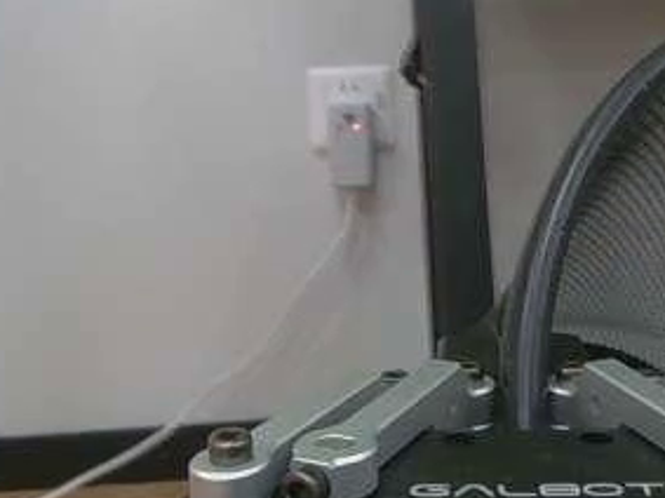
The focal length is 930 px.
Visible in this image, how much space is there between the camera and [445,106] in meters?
0.68

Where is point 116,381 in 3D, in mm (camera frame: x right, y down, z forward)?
(-227, 138, 1054)

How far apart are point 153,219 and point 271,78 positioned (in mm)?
194

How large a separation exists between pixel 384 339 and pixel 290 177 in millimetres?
203

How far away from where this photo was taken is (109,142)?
995mm

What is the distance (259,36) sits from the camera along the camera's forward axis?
0.96 meters

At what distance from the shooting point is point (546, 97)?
3.104 feet

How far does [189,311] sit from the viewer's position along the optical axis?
1.03 m

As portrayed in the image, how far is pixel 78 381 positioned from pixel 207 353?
0.14 metres

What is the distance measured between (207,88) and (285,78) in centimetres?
8.1

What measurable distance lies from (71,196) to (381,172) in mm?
324

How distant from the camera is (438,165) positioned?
26.66 inches

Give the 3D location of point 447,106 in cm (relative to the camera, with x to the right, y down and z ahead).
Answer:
(8.6, -10.6, 68.1)

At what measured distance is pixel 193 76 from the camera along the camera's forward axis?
97.2 centimetres

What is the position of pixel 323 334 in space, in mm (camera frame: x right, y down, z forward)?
(-8, 90, 1026)

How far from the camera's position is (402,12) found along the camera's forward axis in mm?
939

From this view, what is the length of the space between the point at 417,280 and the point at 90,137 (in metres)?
0.37

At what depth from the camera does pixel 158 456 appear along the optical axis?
1062mm
